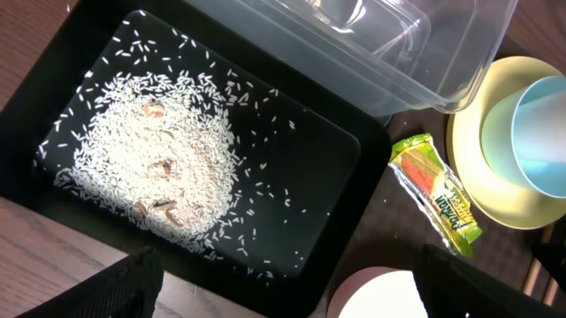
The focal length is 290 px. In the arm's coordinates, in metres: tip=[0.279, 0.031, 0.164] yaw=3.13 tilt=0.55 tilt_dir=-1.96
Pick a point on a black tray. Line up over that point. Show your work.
Black tray: pixel (327, 155)
Going straight down, the gripper lands at: (242, 205)
Gap right in the picture ≈ 0.082 m
Gap up in the picture ≈ 0.047 m
Picture right, in the arm's axes = (cos(yaw), sin(yaw)) = (cos(3.13), sin(3.13)) = (-1.000, 0.012)
Picture up, in the arm's axes = (-sin(yaw), cos(yaw)) = (-0.012, -1.000)
Move = gap right · picture right + gap up · picture up = 0.082 · (-1.000, 0.012) + 0.047 · (-0.012, -1.000) = (-0.083, -0.046) m
New position = tip + move = (0.279, 0.031) + (-0.083, -0.046) = (0.196, -0.015) m
Length of the move = √((-0.083)² + (-0.046)²) = 0.095 m
Lined up before moving (within 0.02 m)? 0.095 ≥ 0.02, so no
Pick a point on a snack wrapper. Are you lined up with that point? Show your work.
Snack wrapper: pixel (427, 177)
Going straight down, the gripper lands at: (242, 205)
Gap right in the picture ≈ 0.189 m
Gap up in the picture ≈ 0.026 m
Picture right, in the arm's axes = (cos(yaw), sin(yaw)) = (cos(3.13), sin(3.13)) = (-1.000, 0.012)
Picture up, in the arm's axes = (-sin(yaw), cos(yaw)) = (-0.012, -1.000)
Move = gap right · picture right + gap up · picture up = 0.189 · (-1.000, 0.012) + 0.026 · (-0.012, -1.000) = (-0.189, -0.024) m
New position = tip + move = (0.279, 0.031) + (-0.189, -0.024) = (0.090, 0.007) m
Length of the move = √((-0.189)² + (-0.024)²) = 0.191 m
Lined up (within 0.02 m)? 0.191 ≥ 0.02, so no
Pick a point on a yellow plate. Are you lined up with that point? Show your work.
Yellow plate: pixel (519, 208)
Going straight down, the gripper lands at: (242, 205)
Gap right in the picture ≈ 0.305 m
Gap up in the picture ≈ -0.005 m
Picture right, in the arm's axes = (cos(yaw), sin(yaw)) = (cos(3.13), sin(3.13)) = (-1.000, 0.012)
Picture up, in the arm's axes = (-sin(yaw), cos(yaw)) = (-0.012, -1.000)
Move = gap right · picture right + gap up · picture up = 0.305 · (-1.000, 0.012) + (-0.005) · (-0.012, -1.000) = (-0.305, 0.009) m
New position = tip + move = (0.279, 0.031) + (-0.305, 0.009) = (-0.026, 0.040) m
Length of the move = √((-0.305)² + 0.009²) = 0.305 m
Lined up (within 0.02 m)? 0.305 ≥ 0.02, so no
